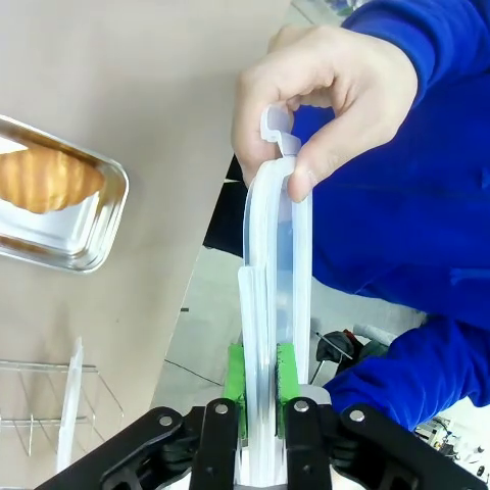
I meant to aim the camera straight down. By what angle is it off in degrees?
~43 deg
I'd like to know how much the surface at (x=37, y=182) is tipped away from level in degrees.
~20 deg
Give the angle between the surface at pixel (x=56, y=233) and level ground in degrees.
~2 deg
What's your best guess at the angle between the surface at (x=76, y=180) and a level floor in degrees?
~22 deg
